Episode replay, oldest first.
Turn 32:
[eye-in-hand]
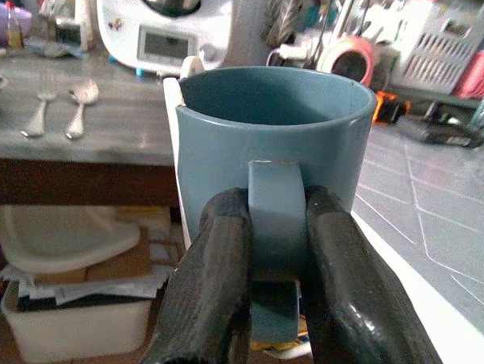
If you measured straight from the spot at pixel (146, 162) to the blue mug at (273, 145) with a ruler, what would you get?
30.5 centimeters.
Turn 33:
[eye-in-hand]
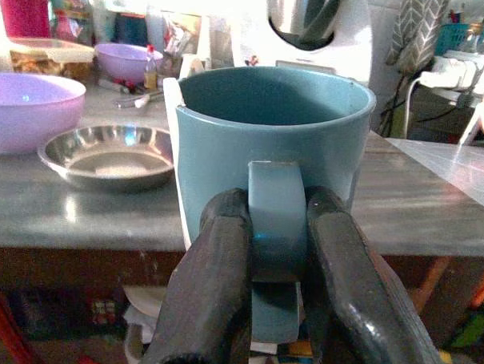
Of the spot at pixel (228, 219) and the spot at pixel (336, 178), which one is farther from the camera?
The spot at pixel (336, 178).
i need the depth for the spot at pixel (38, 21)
66.2 centimeters.
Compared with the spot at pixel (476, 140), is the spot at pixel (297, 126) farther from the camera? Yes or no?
No.
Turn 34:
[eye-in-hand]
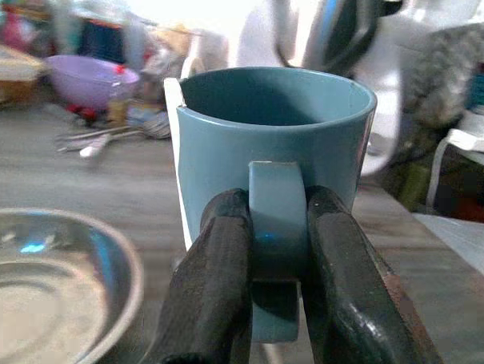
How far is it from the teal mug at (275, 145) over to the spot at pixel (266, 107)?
8.1 centimeters.
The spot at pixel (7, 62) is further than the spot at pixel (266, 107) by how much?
25.0 centimeters.
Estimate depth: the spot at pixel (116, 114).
49.3 centimeters.
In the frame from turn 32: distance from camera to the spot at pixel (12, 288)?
73.2 centimeters.
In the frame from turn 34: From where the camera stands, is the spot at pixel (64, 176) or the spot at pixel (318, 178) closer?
The spot at pixel (318, 178).
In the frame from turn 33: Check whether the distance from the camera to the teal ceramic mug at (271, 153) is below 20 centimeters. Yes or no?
Yes.
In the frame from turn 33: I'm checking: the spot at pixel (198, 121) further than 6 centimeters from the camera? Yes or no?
Yes.
